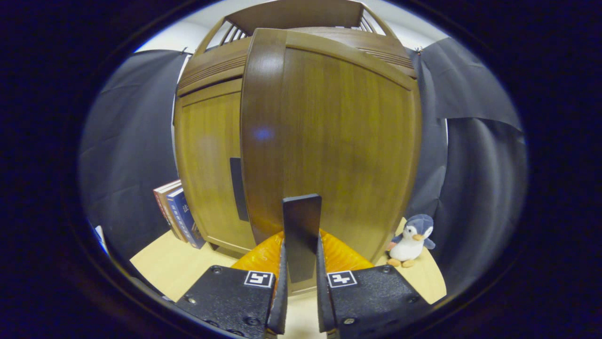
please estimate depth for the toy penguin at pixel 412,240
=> Its depth is about 32.9 centimetres.
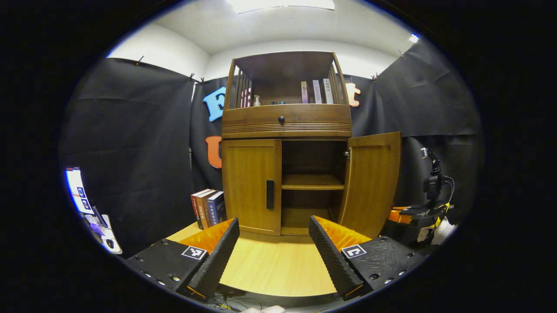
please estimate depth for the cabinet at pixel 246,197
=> Its depth is about 56.5 centimetres.
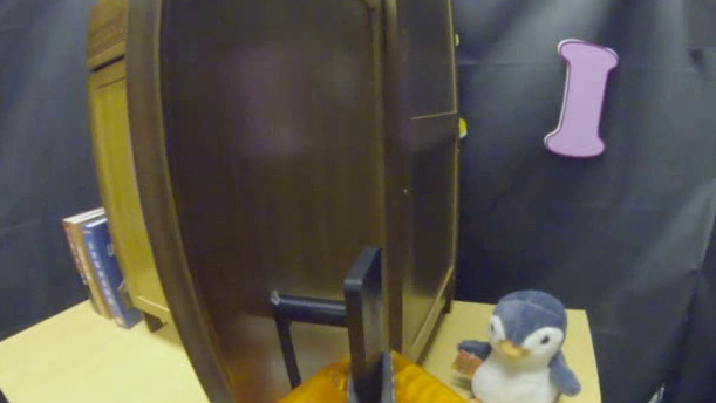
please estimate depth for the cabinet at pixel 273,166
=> Its depth is about 18.3 centimetres.
